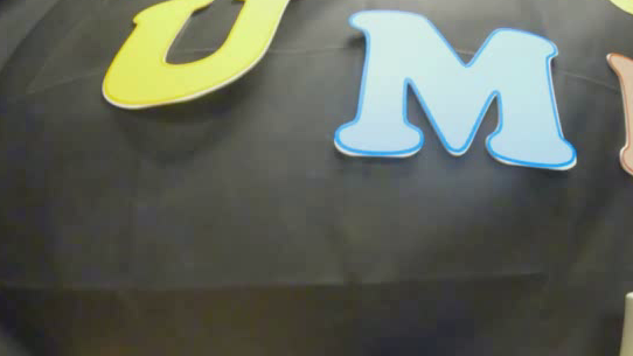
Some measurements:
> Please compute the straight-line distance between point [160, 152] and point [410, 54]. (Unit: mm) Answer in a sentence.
In the real scene, point [160, 152] and point [410, 54] are separated by 421 mm, point to point.
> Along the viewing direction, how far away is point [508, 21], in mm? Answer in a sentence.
Point [508, 21] is at a depth of 607 mm.
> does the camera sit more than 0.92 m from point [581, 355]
no
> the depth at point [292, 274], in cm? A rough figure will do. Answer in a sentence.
The range from the camera to point [292, 274] is 49 cm.
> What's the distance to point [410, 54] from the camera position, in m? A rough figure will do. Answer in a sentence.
In camera coordinates, point [410, 54] has a depth of 0.58 m.
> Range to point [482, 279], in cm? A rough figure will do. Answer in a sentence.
The z-distance from the camera to point [482, 279] is 46 cm.
